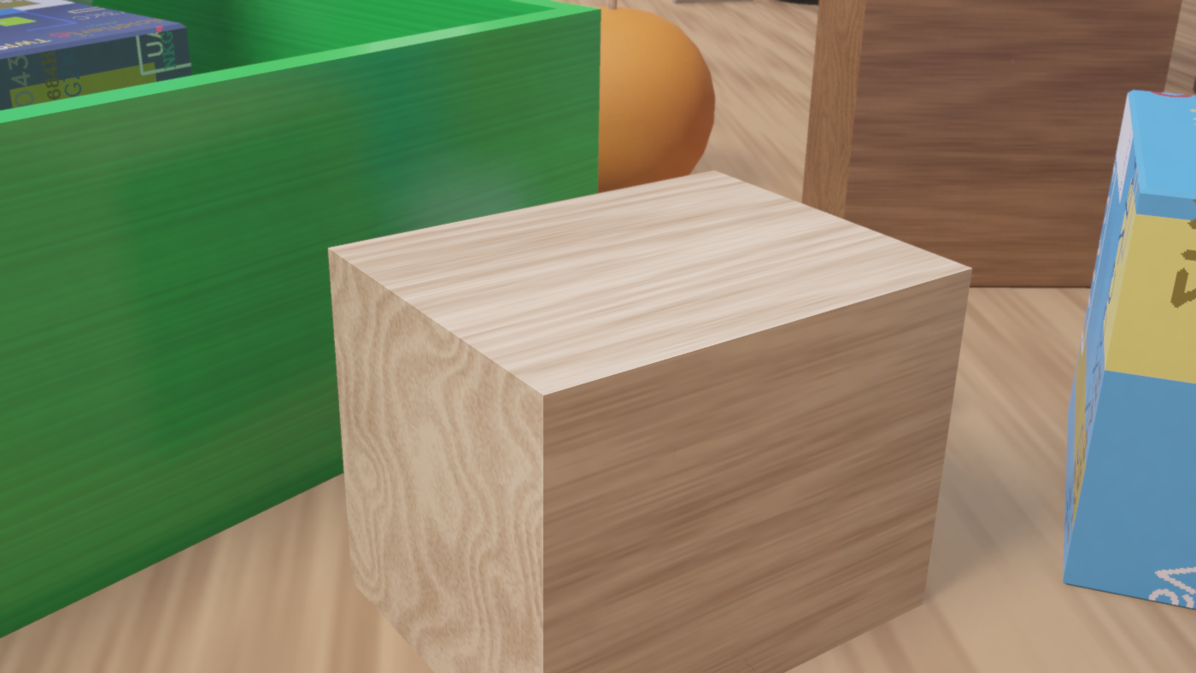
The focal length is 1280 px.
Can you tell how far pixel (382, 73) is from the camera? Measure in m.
0.215

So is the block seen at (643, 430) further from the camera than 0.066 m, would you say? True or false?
true

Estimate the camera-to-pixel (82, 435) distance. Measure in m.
0.190

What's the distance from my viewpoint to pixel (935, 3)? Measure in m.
0.294

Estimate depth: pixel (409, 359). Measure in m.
0.167

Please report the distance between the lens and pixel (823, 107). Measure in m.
0.340

